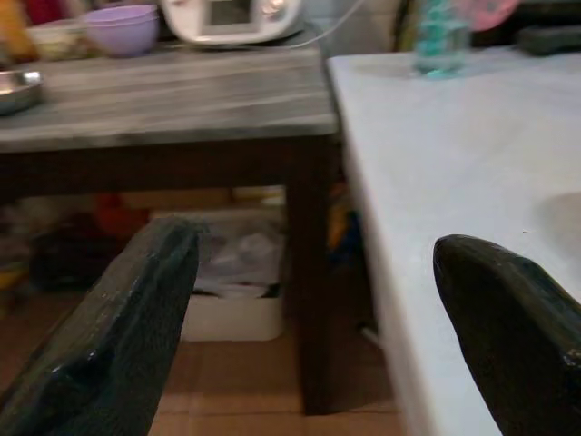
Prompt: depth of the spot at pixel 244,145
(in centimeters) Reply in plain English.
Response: From the lens, the spot at pixel 244,145 is about 42.0cm away.

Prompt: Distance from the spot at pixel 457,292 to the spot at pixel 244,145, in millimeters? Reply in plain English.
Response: Taking depth into account, the spot at pixel 244,145 and the spot at pixel 457,292 are 359mm apart.

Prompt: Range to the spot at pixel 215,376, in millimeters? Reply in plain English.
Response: In camera coordinates, the spot at pixel 215,376 has a depth of 938mm.

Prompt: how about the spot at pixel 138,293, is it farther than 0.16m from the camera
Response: no

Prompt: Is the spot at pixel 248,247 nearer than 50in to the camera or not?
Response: yes

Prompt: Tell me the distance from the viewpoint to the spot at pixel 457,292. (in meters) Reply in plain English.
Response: The depth of the spot at pixel 457,292 is 0.089m.

